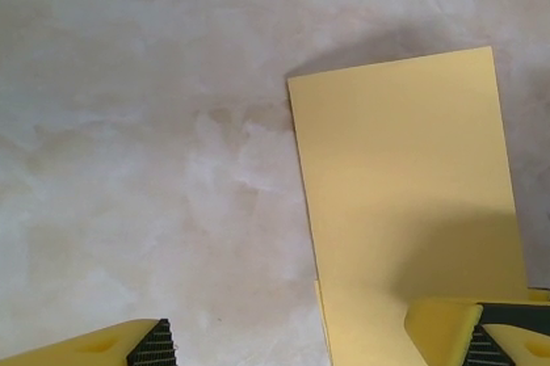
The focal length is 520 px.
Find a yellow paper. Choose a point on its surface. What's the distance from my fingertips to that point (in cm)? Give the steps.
Where the fingertips would meet: at (322, 347), depth ≈ 9.4 cm
Yellow paper: at (401, 141), depth ≈ 24.0 cm
Forward = object depth - fingertip depth = 24.0 - 9.4 = 14.6 cm
Right of the fingertips ≈ 3.8 cm
Down from the fingertips ≈ -4.3 cm
Distance = sqrt(forward^2 + right^2 + down^2) = sqrt(14.6^2 + 3.8^2 + (-4.3)^2) = 15.7 cm
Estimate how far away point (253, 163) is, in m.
0.238
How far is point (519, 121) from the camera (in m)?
0.307
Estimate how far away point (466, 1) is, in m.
0.299
